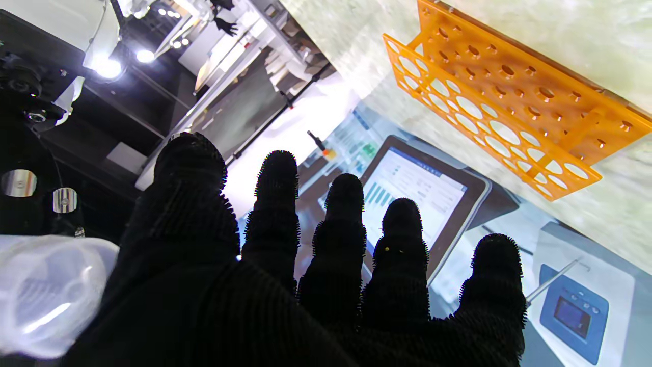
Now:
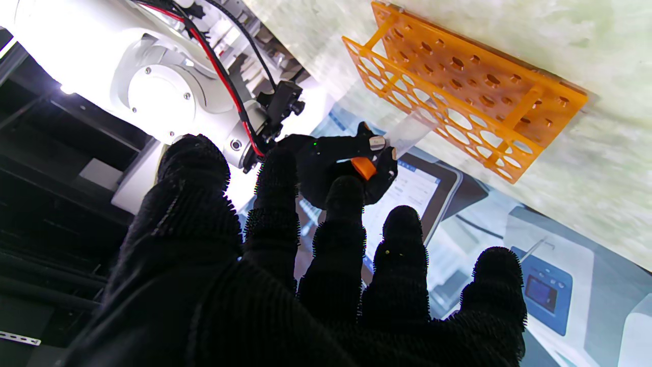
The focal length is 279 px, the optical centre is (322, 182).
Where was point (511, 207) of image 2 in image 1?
[543, 222]
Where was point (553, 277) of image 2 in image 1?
[587, 300]
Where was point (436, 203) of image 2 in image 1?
[461, 212]
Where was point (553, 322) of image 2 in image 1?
[584, 349]
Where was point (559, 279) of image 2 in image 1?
[594, 303]
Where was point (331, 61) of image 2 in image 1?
[360, 58]
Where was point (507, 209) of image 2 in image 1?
[539, 224]
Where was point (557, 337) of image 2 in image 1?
[587, 365]
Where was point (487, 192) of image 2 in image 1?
[517, 204]
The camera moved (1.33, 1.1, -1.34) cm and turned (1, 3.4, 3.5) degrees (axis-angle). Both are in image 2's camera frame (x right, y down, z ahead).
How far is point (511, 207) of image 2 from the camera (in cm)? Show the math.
In image 1: (543, 222)
Lens distortion: small
With the camera's turn undone = (543, 222) rotated by (-1, -3.4, -3.5) degrees = (520, 213)
Shift in x = 520 − 511 = 9 px, too small to triangulate
Depth by eye ≈ 62.2 cm
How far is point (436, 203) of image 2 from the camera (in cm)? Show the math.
In image 1: (461, 212)
Lens distortion: small
With the camera's turn undone = (461, 212) rotated by (-1, -3.4, -3.5) degrees = (443, 208)
Shift in x = 443 − 436 = 7 px, too small to triangulate
Depth by eye ≈ 73.6 cm
